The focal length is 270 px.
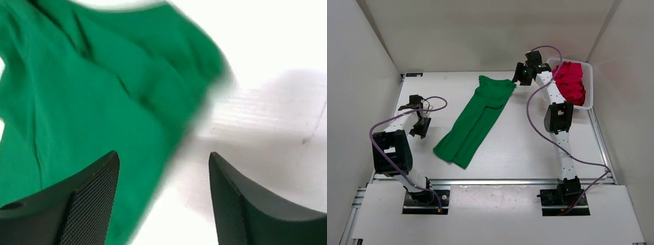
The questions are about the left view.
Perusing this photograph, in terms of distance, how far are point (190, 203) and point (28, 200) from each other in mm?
175

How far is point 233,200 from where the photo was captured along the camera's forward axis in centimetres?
8.9

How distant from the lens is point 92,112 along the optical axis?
0.841 ft

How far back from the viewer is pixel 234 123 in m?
0.202

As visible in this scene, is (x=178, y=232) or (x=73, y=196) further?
(x=178, y=232)

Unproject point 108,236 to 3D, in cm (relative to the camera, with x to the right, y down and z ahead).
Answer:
(-5.8, 12.1, 28.2)

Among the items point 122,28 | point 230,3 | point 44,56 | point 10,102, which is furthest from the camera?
point 10,102

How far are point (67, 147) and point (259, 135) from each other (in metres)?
0.189

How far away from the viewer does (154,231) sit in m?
0.263

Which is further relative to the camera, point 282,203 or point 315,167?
point 315,167

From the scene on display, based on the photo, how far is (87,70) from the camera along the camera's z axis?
0.245 m

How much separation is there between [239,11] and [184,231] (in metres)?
0.193

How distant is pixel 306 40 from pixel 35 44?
237 millimetres

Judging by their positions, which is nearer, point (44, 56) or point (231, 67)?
point (231, 67)

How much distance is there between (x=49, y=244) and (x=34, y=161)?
0.272m

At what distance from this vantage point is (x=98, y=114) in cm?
25.3

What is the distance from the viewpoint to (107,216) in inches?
4.87

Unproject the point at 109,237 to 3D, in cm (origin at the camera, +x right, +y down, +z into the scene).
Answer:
(-5.7, 12.1, 28.2)

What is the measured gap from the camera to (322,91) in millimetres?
170

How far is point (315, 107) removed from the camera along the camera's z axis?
17.5cm

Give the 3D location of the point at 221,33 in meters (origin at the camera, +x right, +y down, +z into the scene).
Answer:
(0.042, -0.064, 0.190)

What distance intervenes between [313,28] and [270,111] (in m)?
0.059

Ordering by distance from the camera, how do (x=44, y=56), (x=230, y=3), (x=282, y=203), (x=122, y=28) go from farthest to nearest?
(x=44, y=56)
(x=122, y=28)
(x=230, y=3)
(x=282, y=203)
